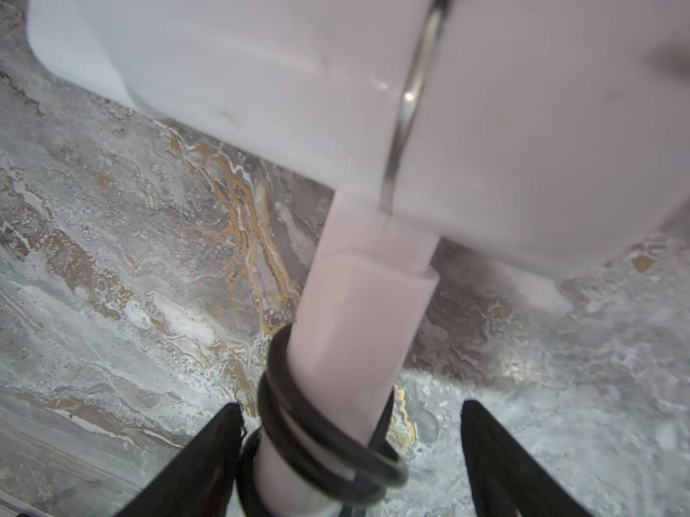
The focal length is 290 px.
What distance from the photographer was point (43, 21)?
80 millimetres

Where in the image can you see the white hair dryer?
[292,90]

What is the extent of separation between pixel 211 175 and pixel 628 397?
180 millimetres

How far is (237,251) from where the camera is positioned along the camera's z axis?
0.132 meters

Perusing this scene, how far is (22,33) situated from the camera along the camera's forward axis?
0.137m

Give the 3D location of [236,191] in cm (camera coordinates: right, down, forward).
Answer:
(-4.7, -2.7, 12.6)

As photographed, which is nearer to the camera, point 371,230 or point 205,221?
point 371,230

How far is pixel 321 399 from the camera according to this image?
7.6 cm

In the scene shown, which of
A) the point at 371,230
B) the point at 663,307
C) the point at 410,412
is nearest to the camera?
the point at 371,230

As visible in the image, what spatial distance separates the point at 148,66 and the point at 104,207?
0.114 metres

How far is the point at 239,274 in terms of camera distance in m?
0.134

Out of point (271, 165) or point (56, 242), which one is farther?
point (56, 242)

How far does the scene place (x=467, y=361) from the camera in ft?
0.378

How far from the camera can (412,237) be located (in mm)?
67

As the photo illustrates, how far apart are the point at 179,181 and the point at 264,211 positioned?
0.143 ft

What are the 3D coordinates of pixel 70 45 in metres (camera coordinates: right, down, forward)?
(-0.075, -0.055, 0.079)

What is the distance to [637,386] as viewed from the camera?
0.101 m

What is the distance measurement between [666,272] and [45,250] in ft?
0.921
